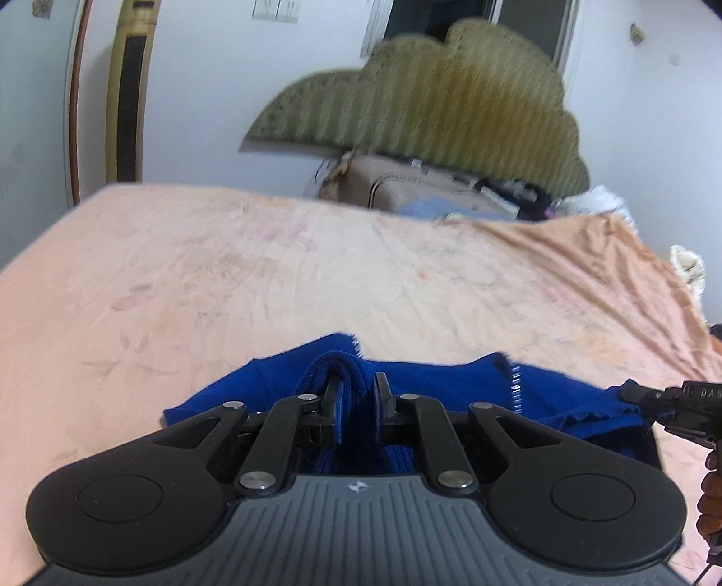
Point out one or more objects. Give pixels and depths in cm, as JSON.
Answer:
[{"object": "peach floral bedsheet", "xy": [406, 279], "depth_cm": 41.3}, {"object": "green headboard", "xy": [451, 99], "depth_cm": 121.4}]

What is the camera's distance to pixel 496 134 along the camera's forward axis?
4.519ft

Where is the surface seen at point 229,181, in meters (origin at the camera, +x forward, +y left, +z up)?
(1.194, 0.489, 0.462)

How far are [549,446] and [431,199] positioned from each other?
898mm

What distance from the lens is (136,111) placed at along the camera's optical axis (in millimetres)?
728

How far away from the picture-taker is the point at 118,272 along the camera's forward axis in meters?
0.288

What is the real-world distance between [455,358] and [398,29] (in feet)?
4.577

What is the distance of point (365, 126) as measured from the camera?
1201 mm

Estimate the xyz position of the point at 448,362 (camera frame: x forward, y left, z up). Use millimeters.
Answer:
(305, -88, -58)

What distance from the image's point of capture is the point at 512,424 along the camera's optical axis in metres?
0.081

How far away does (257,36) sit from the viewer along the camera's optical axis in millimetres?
889

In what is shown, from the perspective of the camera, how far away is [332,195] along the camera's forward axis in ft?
3.982

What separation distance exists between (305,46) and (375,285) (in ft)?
3.617

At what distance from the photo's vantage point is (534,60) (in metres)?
1.165

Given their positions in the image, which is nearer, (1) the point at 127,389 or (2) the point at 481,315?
(1) the point at 127,389

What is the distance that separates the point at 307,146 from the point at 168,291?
3.592 feet

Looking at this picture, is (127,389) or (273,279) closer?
(127,389)

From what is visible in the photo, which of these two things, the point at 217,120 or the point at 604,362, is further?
the point at 217,120
